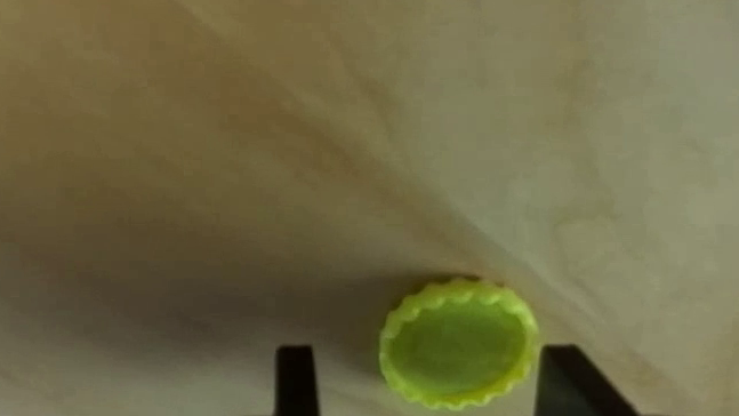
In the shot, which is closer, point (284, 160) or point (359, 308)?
point (284, 160)

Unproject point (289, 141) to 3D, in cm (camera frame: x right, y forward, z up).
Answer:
(-1.4, 14.7, 1.2)

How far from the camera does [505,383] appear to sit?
0.176 meters

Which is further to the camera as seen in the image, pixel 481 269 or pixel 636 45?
pixel 481 269

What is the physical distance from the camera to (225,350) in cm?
17.3

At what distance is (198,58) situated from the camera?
0.138 meters

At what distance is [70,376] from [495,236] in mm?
94

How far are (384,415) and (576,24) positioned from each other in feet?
0.307

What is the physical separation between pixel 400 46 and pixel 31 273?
0.082m

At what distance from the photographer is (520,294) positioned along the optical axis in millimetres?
171

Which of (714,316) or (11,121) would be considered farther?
(714,316)

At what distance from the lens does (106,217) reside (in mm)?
152

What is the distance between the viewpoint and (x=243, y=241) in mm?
158

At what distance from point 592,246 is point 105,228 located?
92 millimetres

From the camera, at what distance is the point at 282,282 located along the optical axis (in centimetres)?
16.4

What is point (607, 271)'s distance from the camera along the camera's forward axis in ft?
0.556

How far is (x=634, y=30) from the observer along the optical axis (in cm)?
14.2

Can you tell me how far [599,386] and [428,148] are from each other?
0.051m

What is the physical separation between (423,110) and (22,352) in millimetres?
97

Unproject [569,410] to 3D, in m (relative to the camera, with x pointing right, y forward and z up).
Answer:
(0.036, 0.152, -0.037)

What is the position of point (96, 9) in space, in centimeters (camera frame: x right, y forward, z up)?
(-4.3, 13.2, 3.1)
